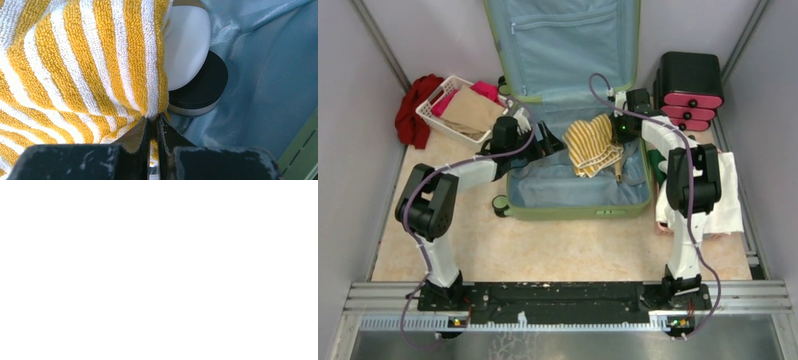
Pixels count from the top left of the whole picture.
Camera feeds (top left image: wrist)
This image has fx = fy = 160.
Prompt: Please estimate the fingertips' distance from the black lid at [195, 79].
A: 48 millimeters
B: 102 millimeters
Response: A

